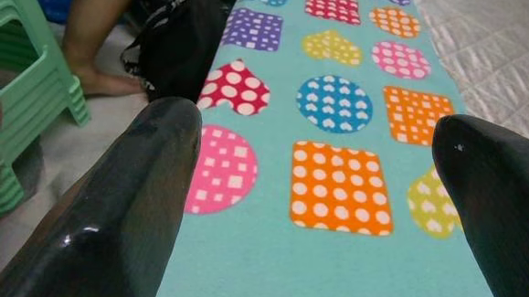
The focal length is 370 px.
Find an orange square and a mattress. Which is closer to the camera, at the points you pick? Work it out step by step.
Orange square: at (338, 186), depth: about 51.4 cm
Mattress: at (508, 34), depth: about 101.9 cm
Compare the depths: 51.4 < 101.9
Closer to the camera: orange square
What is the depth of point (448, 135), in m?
0.095
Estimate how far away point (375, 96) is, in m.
0.681
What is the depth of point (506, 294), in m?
0.072
